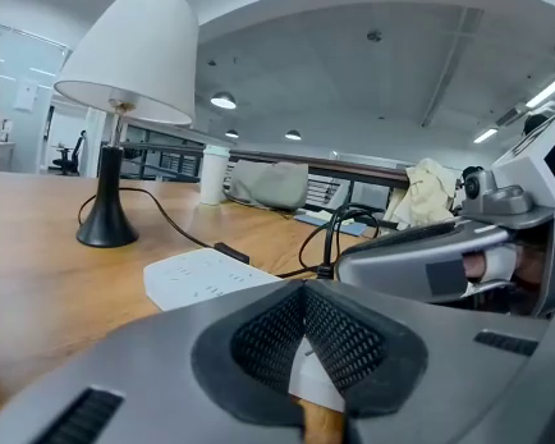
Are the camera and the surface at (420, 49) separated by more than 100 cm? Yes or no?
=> Yes.
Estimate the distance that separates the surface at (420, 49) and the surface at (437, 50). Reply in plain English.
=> roughly 29.4 cm
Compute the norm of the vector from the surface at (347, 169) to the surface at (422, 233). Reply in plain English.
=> Just about 70.0 cm.
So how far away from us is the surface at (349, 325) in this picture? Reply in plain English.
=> It's roughly 7.3 cm from the lens.
